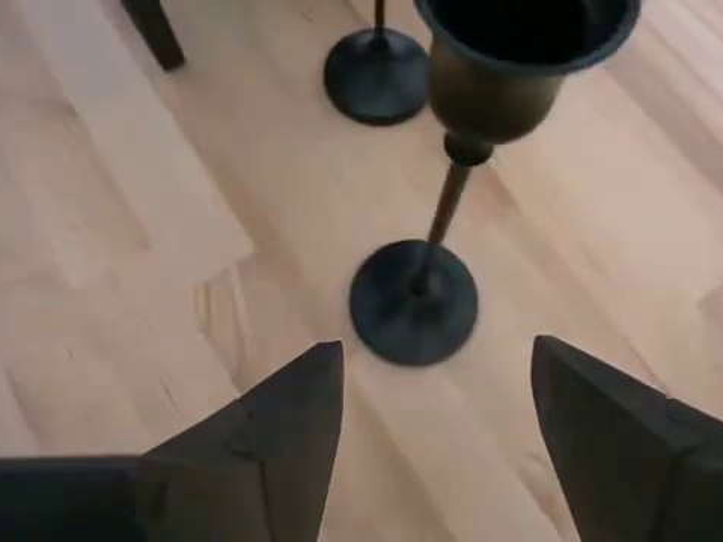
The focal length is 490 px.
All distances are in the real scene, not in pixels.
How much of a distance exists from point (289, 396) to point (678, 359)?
0.26 m

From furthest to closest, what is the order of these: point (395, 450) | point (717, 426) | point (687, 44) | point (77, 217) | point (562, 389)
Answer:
1. point (687, 44)
2. point (77, 217)
3. point (395, 450)
4. point (562, 389)
5. point (717, 426)

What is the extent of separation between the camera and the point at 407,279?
255 mm

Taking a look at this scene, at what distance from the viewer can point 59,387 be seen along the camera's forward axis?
254mm

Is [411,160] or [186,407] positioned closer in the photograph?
[186,407]

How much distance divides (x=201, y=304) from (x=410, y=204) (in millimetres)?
128

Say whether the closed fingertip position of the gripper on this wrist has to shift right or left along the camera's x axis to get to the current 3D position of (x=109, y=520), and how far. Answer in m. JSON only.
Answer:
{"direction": "left", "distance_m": 0.037}

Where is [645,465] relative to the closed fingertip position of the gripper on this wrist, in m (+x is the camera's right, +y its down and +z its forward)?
(0.021, 0.008, -0.044)

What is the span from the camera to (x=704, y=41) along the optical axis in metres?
0.31

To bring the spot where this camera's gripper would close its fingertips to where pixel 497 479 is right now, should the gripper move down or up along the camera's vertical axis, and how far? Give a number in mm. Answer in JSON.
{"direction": "down", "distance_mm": 84}

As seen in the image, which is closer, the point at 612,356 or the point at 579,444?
the point at 579,444

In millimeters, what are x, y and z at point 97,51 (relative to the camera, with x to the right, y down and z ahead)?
(-166, -138, 318)

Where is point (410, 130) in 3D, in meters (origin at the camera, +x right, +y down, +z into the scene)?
(0.030, -0.086, 0.296)

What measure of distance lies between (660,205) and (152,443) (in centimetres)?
30.8

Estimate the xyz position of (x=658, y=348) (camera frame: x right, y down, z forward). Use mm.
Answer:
(162, 42, 252)

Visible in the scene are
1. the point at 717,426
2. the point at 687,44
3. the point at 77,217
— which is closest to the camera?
the point at 717,426

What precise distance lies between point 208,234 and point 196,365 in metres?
0.07

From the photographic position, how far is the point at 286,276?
0.27 meters

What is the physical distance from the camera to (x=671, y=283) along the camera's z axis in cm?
26.2

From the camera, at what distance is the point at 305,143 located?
294 mm

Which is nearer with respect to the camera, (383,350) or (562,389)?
(562,389)

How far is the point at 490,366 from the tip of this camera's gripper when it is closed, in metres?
0.15

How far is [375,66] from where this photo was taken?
29.7 centimetres

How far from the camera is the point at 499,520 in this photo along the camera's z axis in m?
0.23

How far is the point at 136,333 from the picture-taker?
0.26m

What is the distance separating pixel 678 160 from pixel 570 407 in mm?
273

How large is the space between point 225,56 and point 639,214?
0.27 metres
